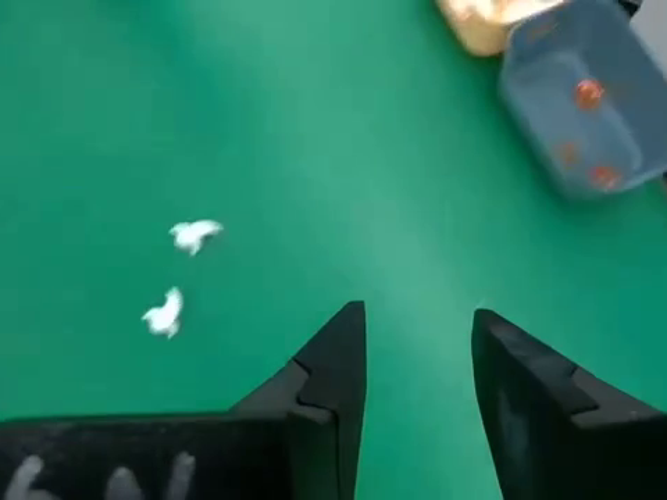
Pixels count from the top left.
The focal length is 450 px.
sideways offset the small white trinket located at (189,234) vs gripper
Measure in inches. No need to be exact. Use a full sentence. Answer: Measured left/right from the fingertips, the small white trinket located at (189,234) sits 7 in to the left.
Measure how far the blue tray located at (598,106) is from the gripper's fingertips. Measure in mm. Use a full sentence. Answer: The blue tray located at (598,106) lies roughly 367 mm from the fingertips.
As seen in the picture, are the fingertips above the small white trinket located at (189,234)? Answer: No.
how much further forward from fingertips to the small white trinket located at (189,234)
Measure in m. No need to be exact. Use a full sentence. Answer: The forward distance from the fingertips along the gripper's pointing direction to the small white trinket located at (189,234) is 0.26 m.
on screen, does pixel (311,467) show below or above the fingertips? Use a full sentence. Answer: In the image, pixel (311,467) is below the fingertips.
